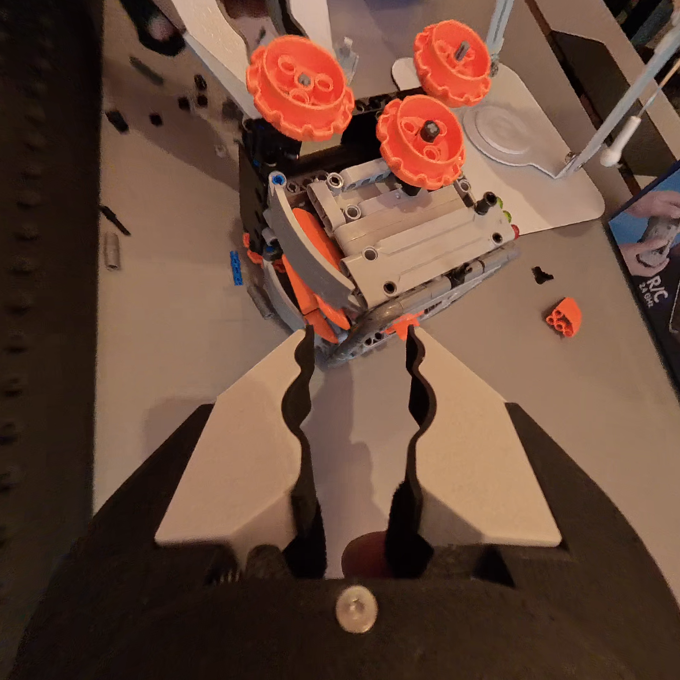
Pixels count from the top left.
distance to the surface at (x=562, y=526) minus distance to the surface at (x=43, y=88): -189 mm
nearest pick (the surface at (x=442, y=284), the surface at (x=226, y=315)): The surface at (x=442, y=284)
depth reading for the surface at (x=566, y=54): 476 mm
